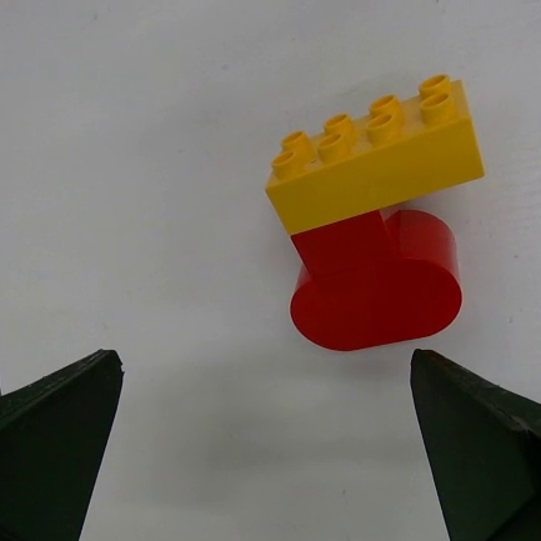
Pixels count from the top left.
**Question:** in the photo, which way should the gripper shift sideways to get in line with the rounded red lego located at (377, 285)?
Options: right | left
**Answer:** right

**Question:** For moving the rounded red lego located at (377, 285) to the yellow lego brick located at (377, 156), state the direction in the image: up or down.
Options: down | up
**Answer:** up

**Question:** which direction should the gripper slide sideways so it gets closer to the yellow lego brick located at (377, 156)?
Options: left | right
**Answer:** right

